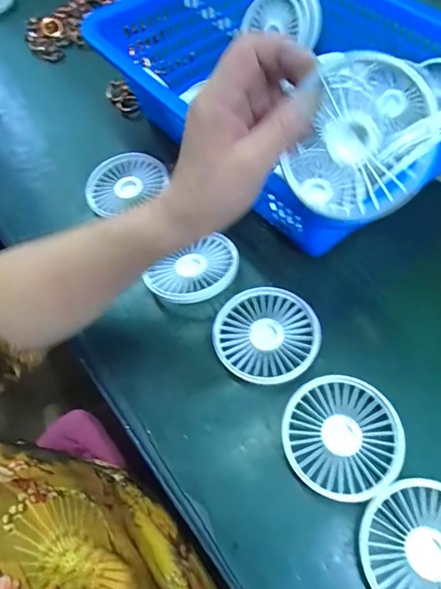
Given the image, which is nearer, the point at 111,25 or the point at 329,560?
the point at 329,560

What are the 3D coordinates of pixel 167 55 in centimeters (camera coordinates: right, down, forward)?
(-6.9, -31.2, 54.3)

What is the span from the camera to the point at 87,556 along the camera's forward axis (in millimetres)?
241

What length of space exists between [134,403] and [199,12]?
48.2cm

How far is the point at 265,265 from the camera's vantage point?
48.1 cm

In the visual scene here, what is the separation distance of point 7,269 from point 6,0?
23.67 inches

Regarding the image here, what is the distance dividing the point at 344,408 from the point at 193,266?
0.187 m

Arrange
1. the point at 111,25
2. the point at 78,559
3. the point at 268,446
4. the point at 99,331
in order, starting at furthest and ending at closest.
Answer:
1. the point at 111,25
2. the point at 99,331
3. the point at 268,446
4. the point at 78,559

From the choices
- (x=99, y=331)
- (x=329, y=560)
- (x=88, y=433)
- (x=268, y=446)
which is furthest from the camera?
(x=88, y=433)

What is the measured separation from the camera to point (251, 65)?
0.761 feet

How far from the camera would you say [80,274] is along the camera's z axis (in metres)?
0.302

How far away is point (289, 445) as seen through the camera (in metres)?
0.327

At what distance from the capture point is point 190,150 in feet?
0.819

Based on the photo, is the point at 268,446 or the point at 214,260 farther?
the point at 214,260

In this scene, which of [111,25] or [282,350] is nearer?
[282,350]

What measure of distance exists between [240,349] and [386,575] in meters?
0.188

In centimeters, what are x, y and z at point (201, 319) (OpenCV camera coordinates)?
(-1.8, 2.4, 40.9)

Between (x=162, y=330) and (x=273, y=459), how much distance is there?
0.517 feet

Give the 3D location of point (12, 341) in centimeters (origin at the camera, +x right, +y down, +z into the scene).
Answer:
(-15.8, 3.5, 32.7)

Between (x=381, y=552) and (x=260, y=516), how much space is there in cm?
8.5

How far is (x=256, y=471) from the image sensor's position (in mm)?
330

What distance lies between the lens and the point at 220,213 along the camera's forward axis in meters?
0.257

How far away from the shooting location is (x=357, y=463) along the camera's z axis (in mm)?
319
